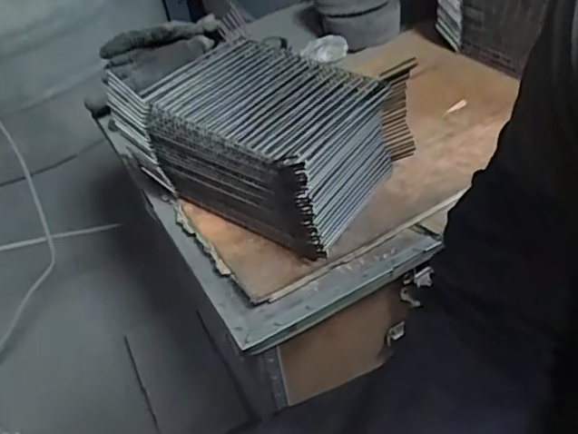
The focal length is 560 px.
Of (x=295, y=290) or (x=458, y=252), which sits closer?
(x=458, y=252)

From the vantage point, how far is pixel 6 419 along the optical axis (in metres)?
1.062

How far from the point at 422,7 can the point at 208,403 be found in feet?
2.731

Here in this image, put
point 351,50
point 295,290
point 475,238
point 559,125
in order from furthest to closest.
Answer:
point 351,50, point 295,290, point 475,238, point 559,125

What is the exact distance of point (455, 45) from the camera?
38.89 inches

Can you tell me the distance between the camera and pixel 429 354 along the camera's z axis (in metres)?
0.399

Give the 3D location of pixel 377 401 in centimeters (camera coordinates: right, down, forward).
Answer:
(6.3, 13.1, 39.9)

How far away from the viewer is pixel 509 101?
855 mm

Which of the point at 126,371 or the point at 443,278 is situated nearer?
the point at 443,278

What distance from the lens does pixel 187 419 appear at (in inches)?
39.07

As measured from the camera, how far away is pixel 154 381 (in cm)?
102.8

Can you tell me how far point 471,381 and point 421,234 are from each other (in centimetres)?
33.3

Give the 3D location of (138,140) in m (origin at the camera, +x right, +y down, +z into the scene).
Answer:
(-0.184, -0.094, 0.685)

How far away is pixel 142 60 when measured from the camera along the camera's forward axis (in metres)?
0.880

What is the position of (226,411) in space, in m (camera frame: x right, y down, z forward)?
(-0.111, 0.344, 0.991)

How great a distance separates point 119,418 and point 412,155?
2.303 feet

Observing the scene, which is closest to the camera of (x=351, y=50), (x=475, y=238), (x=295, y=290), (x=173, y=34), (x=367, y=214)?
(x=475, y=238)

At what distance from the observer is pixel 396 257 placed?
66.9cm

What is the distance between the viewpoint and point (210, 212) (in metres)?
0.714

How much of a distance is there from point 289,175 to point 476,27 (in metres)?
0.554

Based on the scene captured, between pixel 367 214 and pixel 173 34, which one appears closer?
pixel 367 214

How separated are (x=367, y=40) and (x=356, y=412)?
0.775 m

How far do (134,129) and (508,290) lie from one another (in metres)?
0.474
